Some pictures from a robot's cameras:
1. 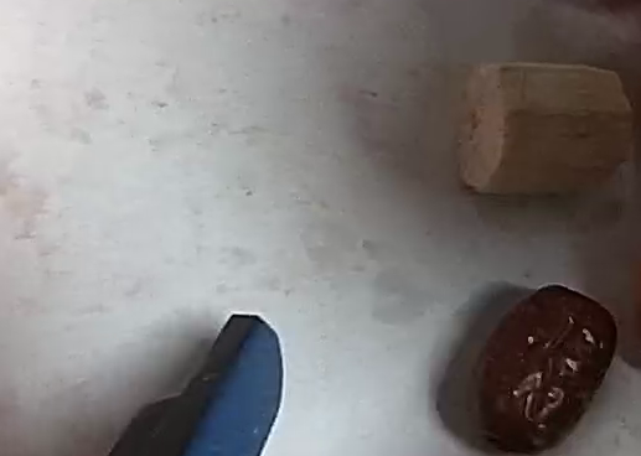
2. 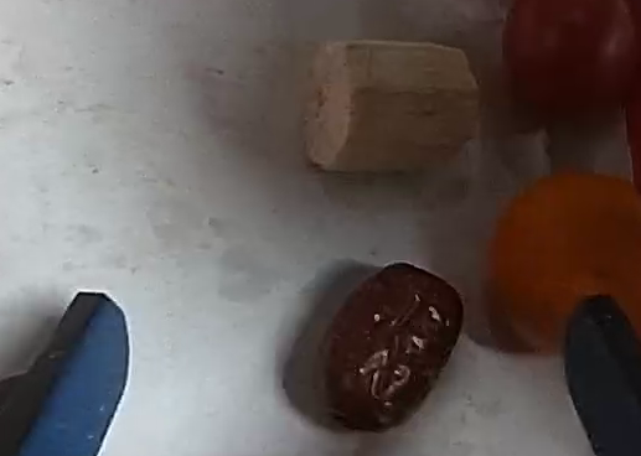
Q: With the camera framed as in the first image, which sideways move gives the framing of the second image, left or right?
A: right
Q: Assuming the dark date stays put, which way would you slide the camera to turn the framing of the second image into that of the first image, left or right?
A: left
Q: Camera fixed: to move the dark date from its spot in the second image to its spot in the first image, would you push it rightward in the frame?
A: yes
